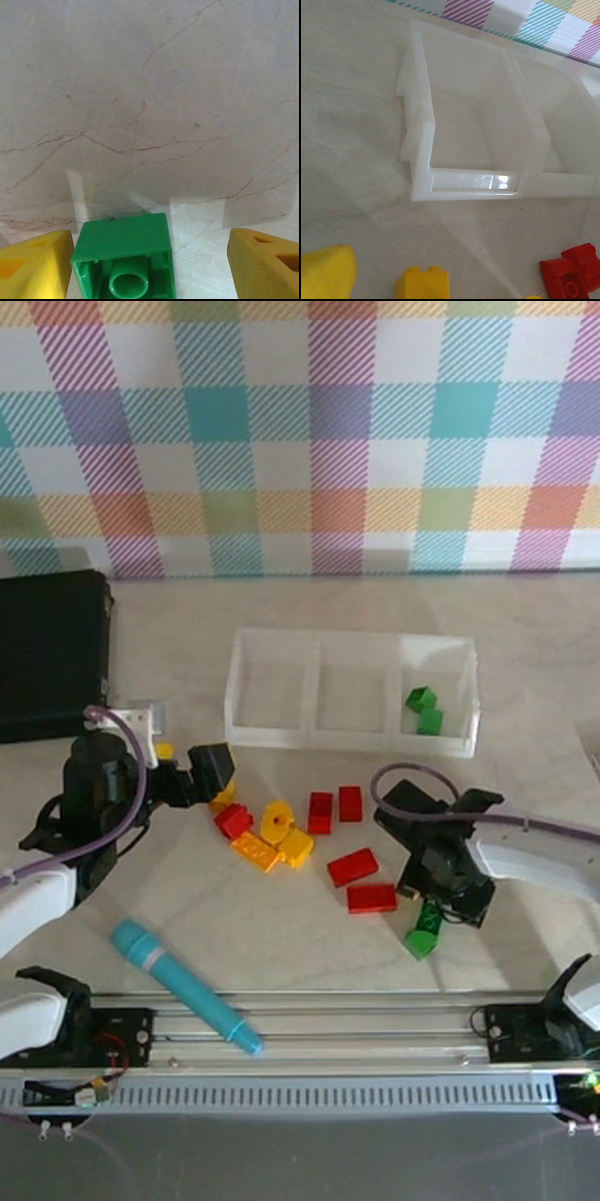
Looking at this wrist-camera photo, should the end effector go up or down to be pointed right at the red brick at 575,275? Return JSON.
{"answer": "down"}
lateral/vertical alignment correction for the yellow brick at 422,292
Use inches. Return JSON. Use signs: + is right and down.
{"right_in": -1.7, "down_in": 3.4}
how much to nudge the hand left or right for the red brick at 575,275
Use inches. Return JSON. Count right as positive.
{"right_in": 3.6}
